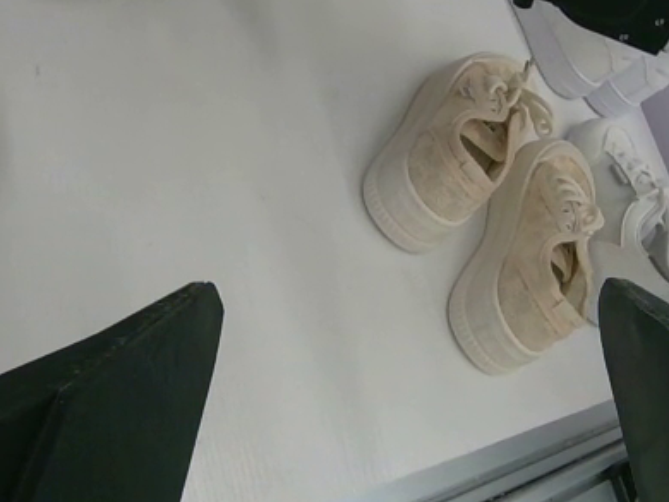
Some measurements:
(1) Point 302,465: more than 0.26 metres from the lens or not?
Solution: Yep.
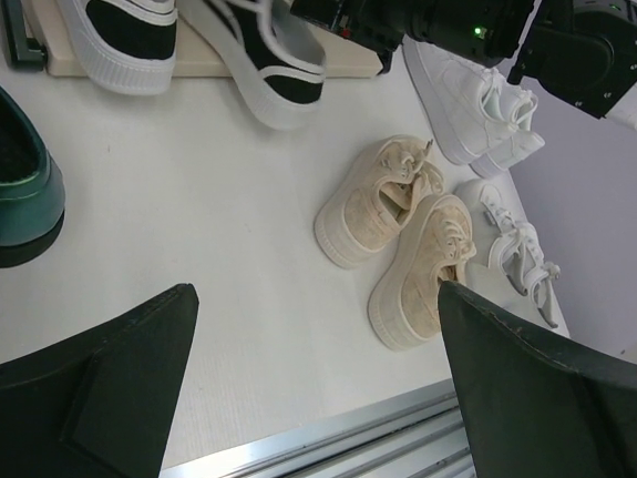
(2) Point 197,103: more than 0.2 metres from the lens or not?
Solution: Yep.
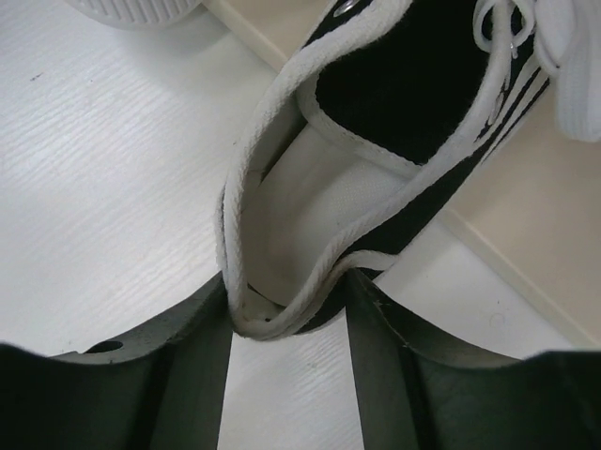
(3) Point 121,64: more than 0.5 metres from the lens or not?
Solution: Nope.
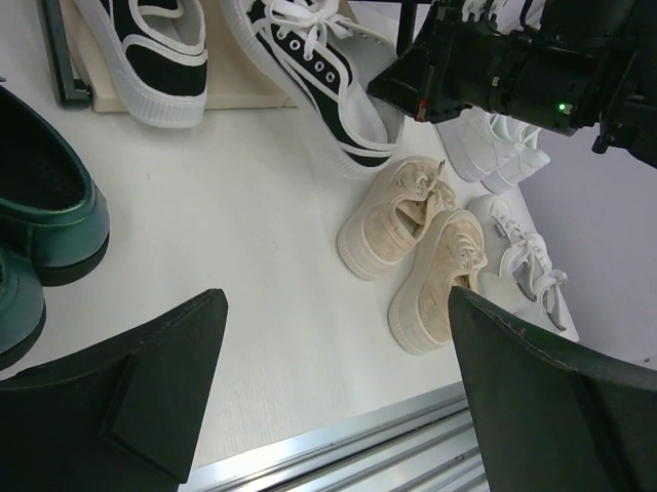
(4) Point 603,118: more than 0.1 metres from the lens or not?
Solution: Yep.
